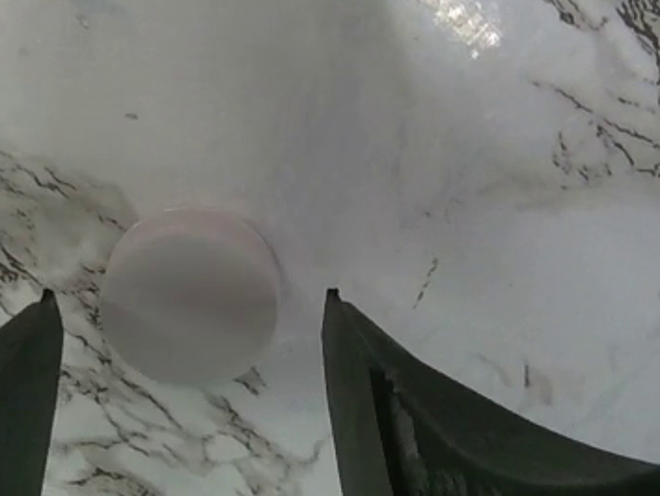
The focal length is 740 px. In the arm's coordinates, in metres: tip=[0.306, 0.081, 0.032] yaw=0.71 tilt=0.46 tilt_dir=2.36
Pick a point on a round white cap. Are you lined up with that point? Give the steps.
Round white cap: at (192, 297)
Spot straight below the gripper: (195, 289)
Gap right in the picture ≈ -0.001 m
Gap up in the picture ≈ -0.002 m
Picture right, in the arm's axes = (cos(yaw), sin(yaw)) = (cos(0.71), sin(0.71)) = (0.758, 0.652)
Picture up, in the arm's axes = (-sin(yaw), cos(yaw)) = (-0.652, 0.758)
Move = gap right · picture right + gap up · picture up = -0.001 · (0.758, 0.652) + (-0.002) · (-0.652, 0.758) = (0.001, -0.002) m
New position = tip + move = (0.306, 0.081) + (0.001, -0.002) = (0.307, 0.079) m
Distance to move = √(0.001² + (-0.002)²) = 0.002 m
Lined up (within 0.02 m)? 0.002 < 0.02, so yes
